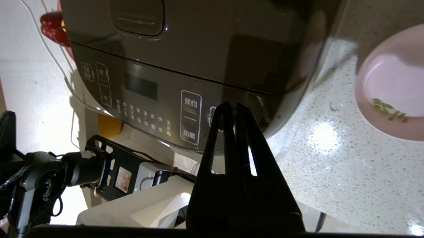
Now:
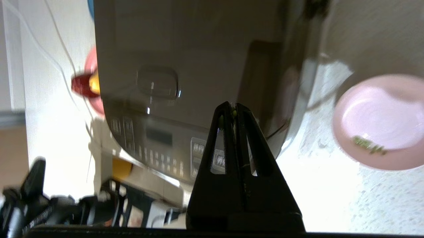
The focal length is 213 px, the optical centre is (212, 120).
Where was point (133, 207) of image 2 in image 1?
[120, 167]
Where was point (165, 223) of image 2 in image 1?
[153, 185]
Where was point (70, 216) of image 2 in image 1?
[51, 176]
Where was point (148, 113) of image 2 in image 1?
[127, 57]
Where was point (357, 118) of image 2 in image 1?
[381, 79]
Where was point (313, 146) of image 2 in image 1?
[322, 109]
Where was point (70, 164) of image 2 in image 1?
[52, 121]
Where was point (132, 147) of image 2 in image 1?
[108, 101]
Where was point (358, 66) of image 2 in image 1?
[396, 12]
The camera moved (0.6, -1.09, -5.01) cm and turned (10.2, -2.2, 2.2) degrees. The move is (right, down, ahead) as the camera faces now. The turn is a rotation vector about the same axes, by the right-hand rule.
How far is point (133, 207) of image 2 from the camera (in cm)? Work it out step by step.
Same point in image 1: (120, 167)
Lens distortion: small
Corrected for the turn = (120, 167) rotated by (-10.2, 2.2, -2.2) degrees = (127, 211)
Disparity in x = 127 - 133 = -6 px, too small to triangulate
Depth by eye ≈ 57.2 cm
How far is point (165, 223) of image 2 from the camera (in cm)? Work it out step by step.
Same point in image 1: (153, 185)
Lens distortion: small
Corrected for the turn = (153, 185) rotated by (-10.2, 2.2, -2.2) degrees = (161, 231)
Disparity in y = 231 - 223 = 8 px, too small to triangulate
Depth by eye ≈ 49.8 cm
